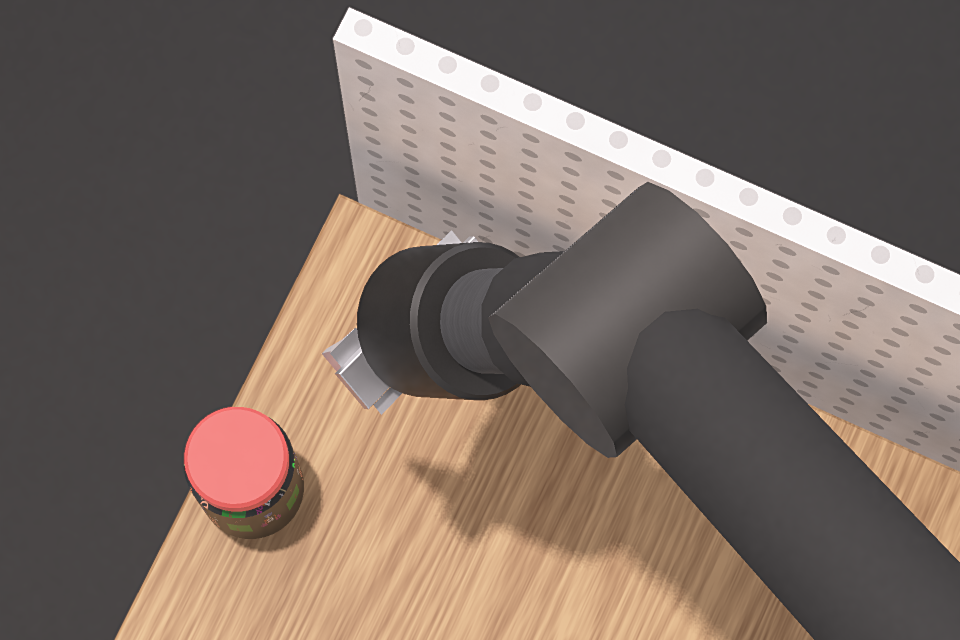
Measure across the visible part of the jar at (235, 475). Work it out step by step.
True span ≈ 5.8 cm
Edges: (195, 496), (292, 448)
Span in pixels = sqrt((292 - 195)^2 + (496 - 448)^2) = 108 px
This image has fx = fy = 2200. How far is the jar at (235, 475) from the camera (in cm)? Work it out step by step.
Distance = focal length * true span / span in pixels = 2200 * 5.8 / 108 = 118.1 cm
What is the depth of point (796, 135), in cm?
203.6
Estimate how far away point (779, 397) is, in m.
0.821
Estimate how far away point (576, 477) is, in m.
1.288
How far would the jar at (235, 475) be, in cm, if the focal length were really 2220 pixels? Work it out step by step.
Distance = focal length * true span / span in pixels = 2220 * 5.8 / 108 = 119.2 cm
